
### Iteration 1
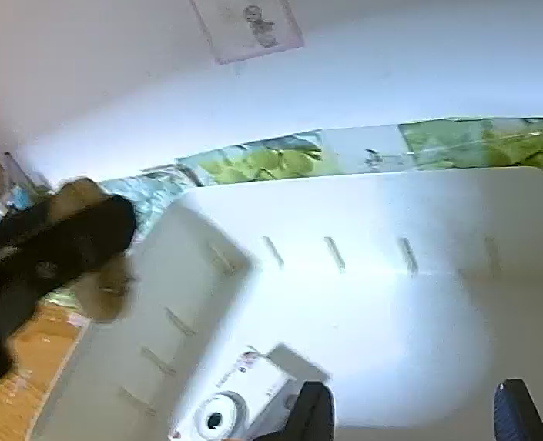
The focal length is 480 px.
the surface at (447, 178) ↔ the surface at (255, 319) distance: 19.2 cm
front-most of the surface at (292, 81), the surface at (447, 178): The surface at (447, 178)
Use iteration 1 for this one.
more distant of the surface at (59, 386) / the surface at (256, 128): The surface at (256, 128)

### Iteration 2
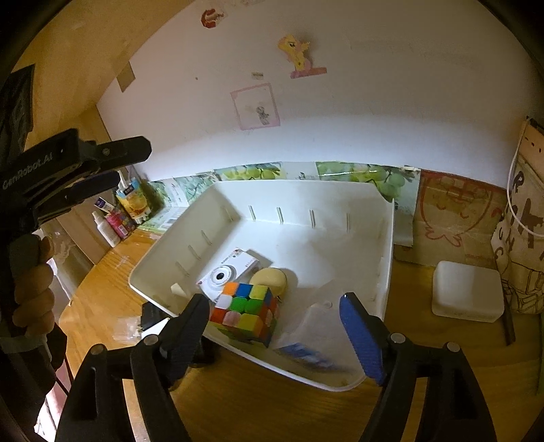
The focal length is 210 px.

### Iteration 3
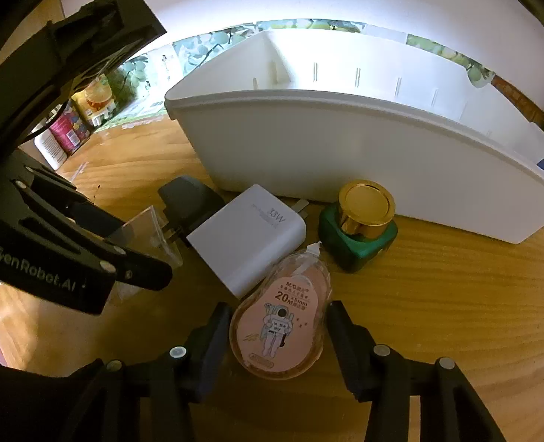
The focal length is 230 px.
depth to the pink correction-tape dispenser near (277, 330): 10.3 cm
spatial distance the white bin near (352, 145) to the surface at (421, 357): 12.7 cm

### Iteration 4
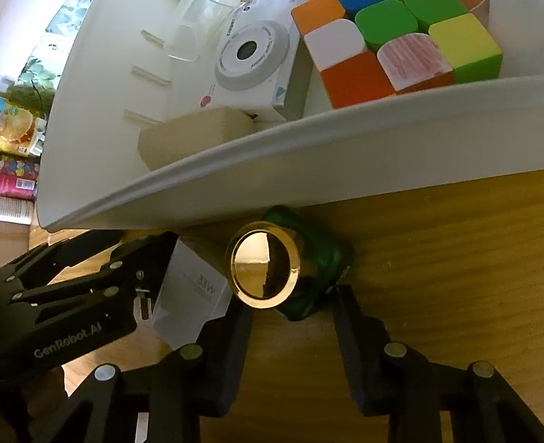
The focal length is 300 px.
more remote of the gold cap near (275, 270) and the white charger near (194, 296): The white charger
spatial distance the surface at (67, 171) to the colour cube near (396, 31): 16.9 cm
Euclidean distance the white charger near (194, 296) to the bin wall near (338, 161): 10.4 cm
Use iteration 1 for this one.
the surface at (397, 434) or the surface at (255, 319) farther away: The surface at (255, 319)

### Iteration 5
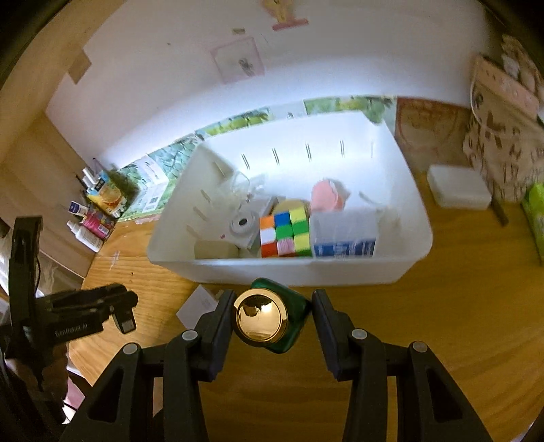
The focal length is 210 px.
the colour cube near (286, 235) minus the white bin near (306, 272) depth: 3.0 cm
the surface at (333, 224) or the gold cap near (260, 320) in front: The gold cap near (260, 320)
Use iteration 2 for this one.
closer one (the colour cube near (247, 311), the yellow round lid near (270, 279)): The colour cube

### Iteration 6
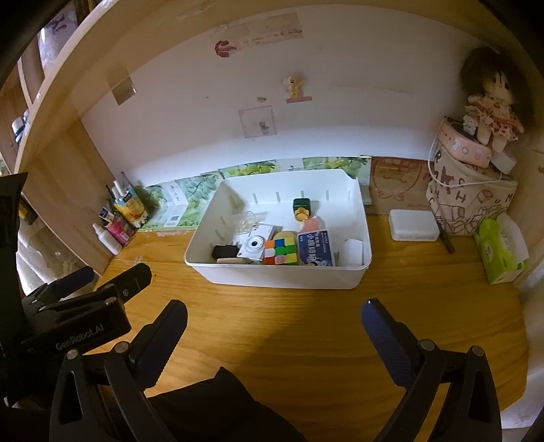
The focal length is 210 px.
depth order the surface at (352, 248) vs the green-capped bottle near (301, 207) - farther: The green-capped bottle near (301, 207)
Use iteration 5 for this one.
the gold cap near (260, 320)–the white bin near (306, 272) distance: 9.7 cm
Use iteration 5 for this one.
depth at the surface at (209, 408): 19.4 cm
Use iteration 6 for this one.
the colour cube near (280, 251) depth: 35.8 cm
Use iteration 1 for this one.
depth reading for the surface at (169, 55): 34.3 cm
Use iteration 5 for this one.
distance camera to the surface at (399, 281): 21.3 cm
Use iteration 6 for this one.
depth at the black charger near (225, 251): 42.5 cm
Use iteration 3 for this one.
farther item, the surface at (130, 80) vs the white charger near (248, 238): The surface at (130, 80)
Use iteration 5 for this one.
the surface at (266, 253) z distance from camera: 21.9 cm
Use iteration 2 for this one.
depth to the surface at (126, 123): 39.9 cm
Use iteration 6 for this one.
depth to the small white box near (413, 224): 36.2 cm
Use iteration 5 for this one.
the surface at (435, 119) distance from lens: 24.9 cm
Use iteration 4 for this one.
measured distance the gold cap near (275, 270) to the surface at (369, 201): 5.9 cm
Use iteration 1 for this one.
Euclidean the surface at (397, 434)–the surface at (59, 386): 23.3 cm
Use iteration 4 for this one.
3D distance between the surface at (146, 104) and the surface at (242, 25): 8.8 cm
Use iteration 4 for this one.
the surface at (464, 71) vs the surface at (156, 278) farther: The surface at (156, 278)
